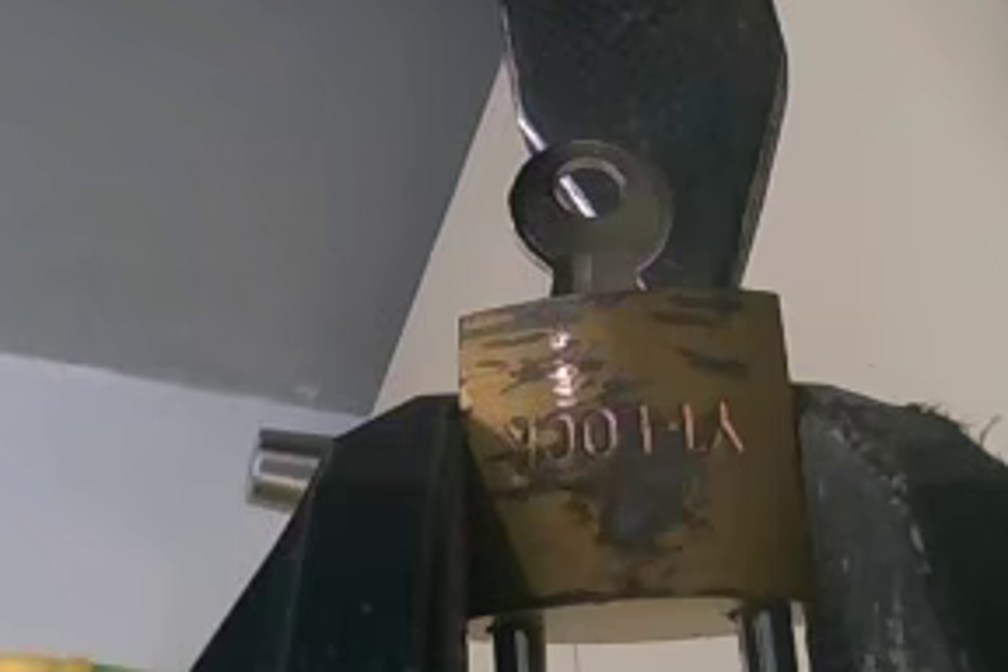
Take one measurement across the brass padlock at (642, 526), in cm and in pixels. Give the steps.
Actual size ~ 2.1 cm
Edge pixels: (493, 536), (804, 517)
Apparent size = sqrt((804 - 493)**2 + (536 - 517)**2) = 312 px
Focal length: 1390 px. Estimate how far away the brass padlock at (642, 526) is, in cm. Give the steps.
Distance = focal length * actual size / apparent size = 1390 * 2.1 / 312 = 9.4 cm
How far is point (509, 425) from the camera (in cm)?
9.6
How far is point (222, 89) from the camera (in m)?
0.81
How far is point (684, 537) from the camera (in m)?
0.09
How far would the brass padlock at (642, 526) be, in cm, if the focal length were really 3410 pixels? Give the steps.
Distance = focal length * actual size / apparent size = 3410 * 2.1 / 312 = 23.0 cm
